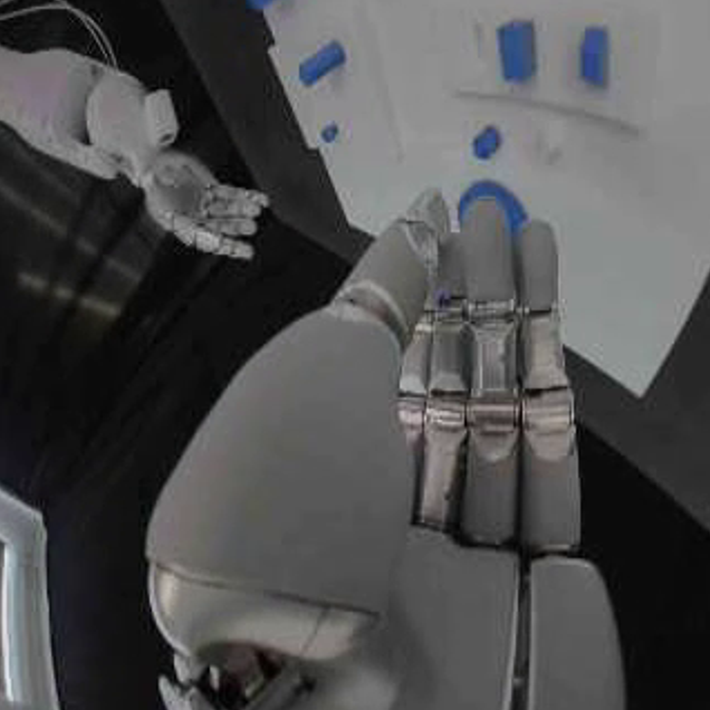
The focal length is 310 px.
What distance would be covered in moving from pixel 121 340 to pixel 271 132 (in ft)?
4.046

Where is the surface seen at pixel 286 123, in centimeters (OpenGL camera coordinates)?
(-10.0, 27.0, -38.6)

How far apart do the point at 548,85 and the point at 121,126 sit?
0.402 m

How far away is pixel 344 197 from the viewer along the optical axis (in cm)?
37.5

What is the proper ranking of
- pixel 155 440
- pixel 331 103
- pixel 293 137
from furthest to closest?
pixel 155 440
pixel 293 137
pixel 331 103

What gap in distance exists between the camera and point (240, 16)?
284mm

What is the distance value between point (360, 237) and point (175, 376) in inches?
38.89

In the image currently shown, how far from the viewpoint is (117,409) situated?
1.144 m

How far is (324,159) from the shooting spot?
1.140 ft

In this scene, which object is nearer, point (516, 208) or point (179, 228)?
point (516, 208)

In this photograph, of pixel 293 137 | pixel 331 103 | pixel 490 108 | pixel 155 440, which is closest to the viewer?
pixel 490 108

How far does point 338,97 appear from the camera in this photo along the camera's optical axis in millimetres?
237

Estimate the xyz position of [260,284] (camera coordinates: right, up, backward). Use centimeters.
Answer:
(-36.0, 21.3, -110.1)

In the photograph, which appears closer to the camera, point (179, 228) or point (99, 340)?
point (179, 228)

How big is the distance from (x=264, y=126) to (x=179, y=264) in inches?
40.40

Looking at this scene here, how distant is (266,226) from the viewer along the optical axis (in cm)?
124.4

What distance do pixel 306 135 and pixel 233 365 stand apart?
0.771 metres

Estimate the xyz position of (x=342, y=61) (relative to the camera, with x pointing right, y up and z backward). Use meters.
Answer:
(-0.010, 0.185, -0.195)

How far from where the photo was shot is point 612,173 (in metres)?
0.115

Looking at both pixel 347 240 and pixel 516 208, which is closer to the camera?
pixel 516 208

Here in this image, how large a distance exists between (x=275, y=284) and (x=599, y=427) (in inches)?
39.82

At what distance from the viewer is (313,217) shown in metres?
0.528

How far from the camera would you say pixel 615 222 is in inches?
5.13
